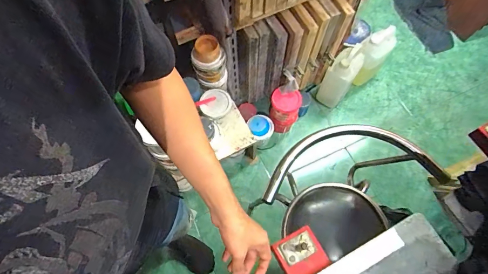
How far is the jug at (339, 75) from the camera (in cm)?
147.7
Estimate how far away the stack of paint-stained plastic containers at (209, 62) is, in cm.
123.7
